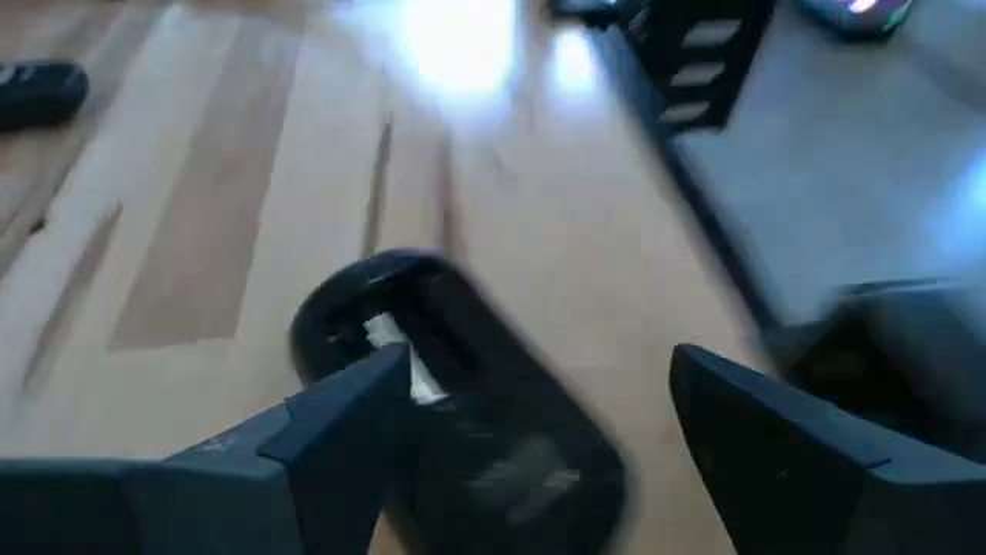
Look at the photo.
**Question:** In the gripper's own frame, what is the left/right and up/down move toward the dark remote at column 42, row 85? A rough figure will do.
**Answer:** left: 26 cm, up: 6 cm

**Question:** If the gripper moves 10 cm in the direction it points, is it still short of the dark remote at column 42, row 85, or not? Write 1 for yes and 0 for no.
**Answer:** 1

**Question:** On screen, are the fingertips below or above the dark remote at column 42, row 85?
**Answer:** below

